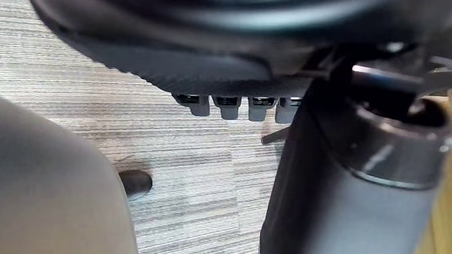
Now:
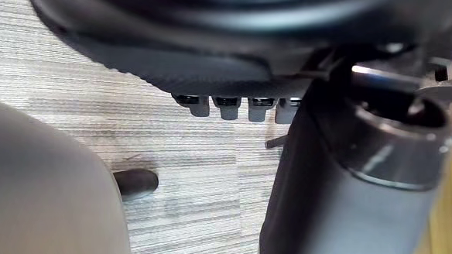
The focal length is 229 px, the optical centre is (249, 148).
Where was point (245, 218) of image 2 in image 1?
[243, 216]
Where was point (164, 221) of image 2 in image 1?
[160, 223]
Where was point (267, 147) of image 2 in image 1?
[263, 143]
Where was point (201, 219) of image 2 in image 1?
[198, 219]
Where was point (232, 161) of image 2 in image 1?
[228, 158]
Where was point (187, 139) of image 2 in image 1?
[181, 138]
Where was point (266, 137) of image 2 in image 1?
[262, 132]
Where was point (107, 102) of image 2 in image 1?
[96, 103]
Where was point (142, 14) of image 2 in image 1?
on the gripper
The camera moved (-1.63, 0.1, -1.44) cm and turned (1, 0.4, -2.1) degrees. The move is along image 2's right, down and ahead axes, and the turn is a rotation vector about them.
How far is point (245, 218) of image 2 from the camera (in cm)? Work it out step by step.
In image 1: (243, 216)
Lens distortion: small
With the camera's turn undone = (243, 216) rotated by (-1, -0.4, 2.1) degrees = (239, 220)
Shift in x = 239 - 245 = -6 px, too small to triangulate
Depth by eye ≈ 63.7 cm
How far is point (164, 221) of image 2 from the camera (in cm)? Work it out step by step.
In image 1: (160, 223)
Lens distortion: small
With the camera's turn undone = (160, 223) rotated by (-1, -0.4, 2.1) degrees = (155, 224)
Shift in x = 155 - 164 = -9 px, too small to triangulate
Depth by eye ≈ 54.7 cm
